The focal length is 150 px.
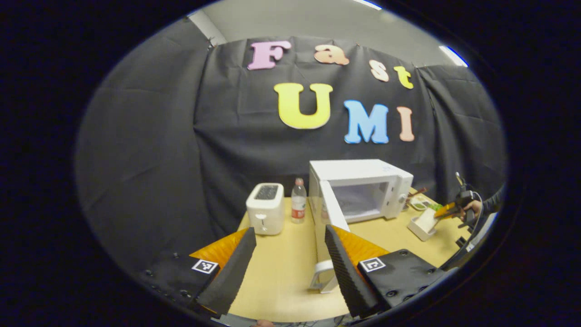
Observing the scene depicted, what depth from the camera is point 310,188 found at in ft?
2.476

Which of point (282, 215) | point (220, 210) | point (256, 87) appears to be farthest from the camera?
point (220, 210)

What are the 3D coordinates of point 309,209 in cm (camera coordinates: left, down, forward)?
(-10.5, 27.3, 75.7)

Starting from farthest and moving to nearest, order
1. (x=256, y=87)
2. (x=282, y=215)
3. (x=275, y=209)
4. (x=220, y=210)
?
1. (x=220, y=210)
2. (x=256, y=87)
3. (x=282, y=215)
4. (x=275, y=209)

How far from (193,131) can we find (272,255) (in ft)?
2.780

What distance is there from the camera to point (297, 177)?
860 millimetres

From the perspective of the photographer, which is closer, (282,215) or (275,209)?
(275,209)

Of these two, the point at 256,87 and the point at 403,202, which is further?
the point at 256,87

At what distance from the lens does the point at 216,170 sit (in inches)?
32.38

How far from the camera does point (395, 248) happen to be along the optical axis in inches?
14.75

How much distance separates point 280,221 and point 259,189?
0.189m

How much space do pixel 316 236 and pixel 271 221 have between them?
19.9 cm

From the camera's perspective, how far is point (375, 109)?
0.806 m

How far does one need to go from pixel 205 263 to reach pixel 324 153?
2.795 ft

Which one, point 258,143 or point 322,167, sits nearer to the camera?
point 322,167

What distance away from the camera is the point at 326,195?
0.403 meters

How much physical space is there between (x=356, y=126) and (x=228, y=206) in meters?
1.050

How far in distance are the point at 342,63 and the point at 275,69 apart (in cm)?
49.1

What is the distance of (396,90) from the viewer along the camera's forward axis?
2.587 ft

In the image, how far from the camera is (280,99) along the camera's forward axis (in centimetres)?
76.8

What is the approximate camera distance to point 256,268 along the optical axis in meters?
0.366

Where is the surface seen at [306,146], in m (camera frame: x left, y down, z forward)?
(-0.093, -0.127, 0.834)

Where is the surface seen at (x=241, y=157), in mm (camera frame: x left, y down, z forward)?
(279, -54, 802)
